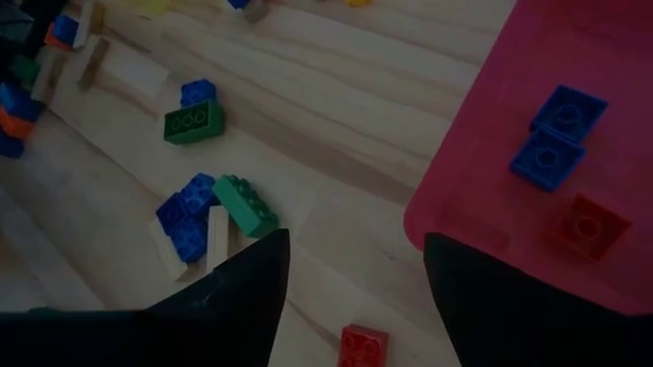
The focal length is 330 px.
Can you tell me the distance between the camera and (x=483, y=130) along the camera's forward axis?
263 millimetres

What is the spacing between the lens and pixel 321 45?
337 millimetres

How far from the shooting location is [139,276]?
36.4 cm

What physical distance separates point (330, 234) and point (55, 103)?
0.488 metres

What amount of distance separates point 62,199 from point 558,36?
583mm

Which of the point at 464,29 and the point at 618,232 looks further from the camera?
the point at 464,29

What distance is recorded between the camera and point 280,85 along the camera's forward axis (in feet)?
1.135

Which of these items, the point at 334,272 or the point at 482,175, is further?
the point at 334,272

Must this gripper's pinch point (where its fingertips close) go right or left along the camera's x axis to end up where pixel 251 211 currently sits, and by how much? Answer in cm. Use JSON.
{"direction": "left", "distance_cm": 7.8}

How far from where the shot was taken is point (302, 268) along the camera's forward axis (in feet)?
0.969

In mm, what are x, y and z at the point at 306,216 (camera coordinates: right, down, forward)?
(-21, 29, 305)

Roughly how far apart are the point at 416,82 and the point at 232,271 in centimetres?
26.3

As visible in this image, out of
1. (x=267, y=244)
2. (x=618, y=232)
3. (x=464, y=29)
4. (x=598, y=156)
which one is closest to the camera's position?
(x=267, y=244)

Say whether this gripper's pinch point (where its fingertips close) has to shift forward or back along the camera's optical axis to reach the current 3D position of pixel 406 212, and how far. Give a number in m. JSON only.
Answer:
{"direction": "forward", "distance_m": 0.162}

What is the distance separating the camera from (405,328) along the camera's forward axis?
254 millimetres

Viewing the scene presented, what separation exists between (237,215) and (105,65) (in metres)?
0.352

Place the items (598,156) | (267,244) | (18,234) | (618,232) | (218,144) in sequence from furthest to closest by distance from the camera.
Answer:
(18,234), (218,144), (598,156), (618,232), (267,244)

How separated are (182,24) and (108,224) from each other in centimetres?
26.7

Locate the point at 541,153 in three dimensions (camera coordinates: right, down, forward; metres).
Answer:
(0.145, -0.022, 0.227)

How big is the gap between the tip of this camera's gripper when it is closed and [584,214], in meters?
0.183

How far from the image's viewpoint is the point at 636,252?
212 mm

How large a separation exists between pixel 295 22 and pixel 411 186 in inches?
8.63

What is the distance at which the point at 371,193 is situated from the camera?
286 millimetres

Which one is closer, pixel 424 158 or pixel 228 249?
pixel 424 158

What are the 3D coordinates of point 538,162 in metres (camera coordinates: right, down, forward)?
(0.141, -0.015, 0.223)

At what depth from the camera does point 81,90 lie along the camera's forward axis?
47.7 centimetres

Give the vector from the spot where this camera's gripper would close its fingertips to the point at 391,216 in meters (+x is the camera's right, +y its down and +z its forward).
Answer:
(0.041, 0.008, 0.167)
